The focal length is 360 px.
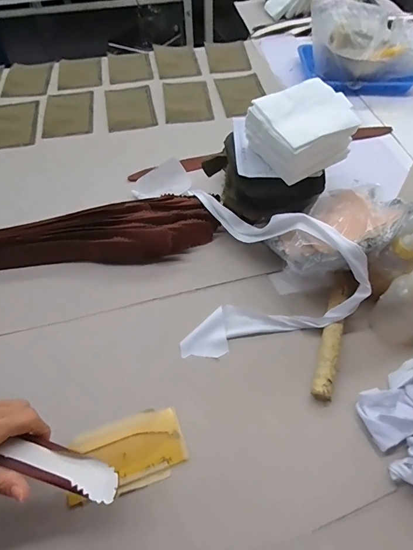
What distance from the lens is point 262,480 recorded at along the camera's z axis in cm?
40.5

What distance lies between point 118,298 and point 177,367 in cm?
15.1

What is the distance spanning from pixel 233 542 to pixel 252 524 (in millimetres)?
27

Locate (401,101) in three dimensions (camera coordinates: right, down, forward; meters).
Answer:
(0.461, -0.410, 0.860)

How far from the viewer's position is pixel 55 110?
0.892m

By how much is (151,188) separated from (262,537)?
58.4 cm

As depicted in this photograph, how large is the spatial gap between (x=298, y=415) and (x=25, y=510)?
331mm

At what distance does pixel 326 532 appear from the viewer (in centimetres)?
36.8

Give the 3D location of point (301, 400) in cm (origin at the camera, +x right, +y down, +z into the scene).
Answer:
(12.5, 16.5, 46.4)

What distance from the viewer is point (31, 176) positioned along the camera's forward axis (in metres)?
0.767

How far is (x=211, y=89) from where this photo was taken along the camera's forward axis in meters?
0.935

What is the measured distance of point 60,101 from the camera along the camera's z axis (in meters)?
0.922

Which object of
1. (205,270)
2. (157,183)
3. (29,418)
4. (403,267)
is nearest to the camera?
(29,418)

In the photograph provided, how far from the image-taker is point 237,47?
3.382 feet

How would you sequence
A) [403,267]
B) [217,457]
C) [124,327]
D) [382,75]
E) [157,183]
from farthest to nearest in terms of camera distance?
[382,75], [157,183], [124,327], [403,267], [217,457]

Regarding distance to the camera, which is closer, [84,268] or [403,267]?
[403,267]

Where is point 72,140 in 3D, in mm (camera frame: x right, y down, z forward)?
(-296, -298, 819)

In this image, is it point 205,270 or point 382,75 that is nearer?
point 205,270

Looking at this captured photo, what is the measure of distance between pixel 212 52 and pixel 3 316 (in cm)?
89.0

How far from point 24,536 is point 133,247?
38.9cm

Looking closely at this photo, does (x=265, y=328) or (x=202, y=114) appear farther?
(x=202, y=114)

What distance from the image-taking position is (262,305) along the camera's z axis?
22.11 inches

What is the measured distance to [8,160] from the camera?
2.596ft
